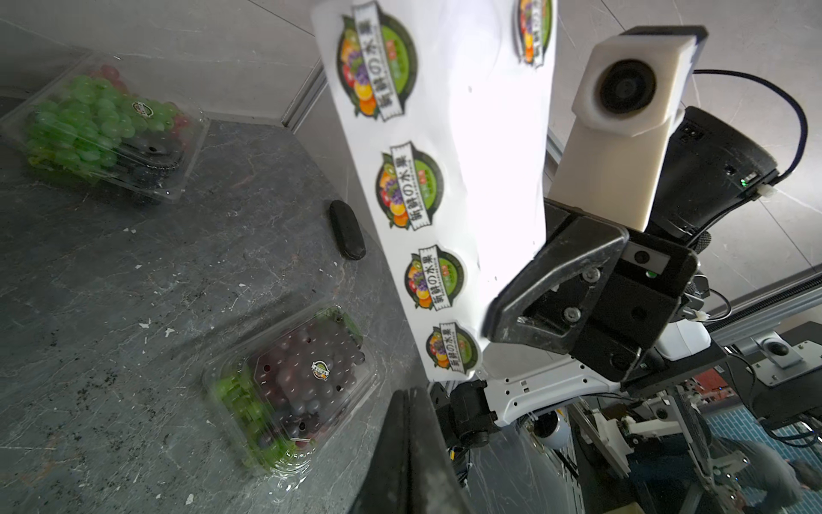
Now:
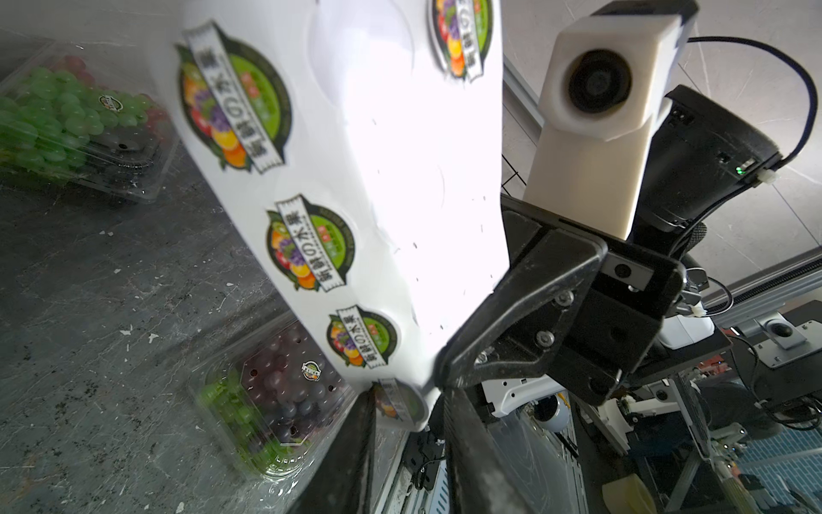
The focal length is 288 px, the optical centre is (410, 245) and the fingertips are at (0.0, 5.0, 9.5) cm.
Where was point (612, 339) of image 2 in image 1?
[632, 319]
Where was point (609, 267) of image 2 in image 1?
[630, 254]
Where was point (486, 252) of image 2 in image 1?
[527, 222]
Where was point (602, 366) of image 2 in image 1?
[623, 343]
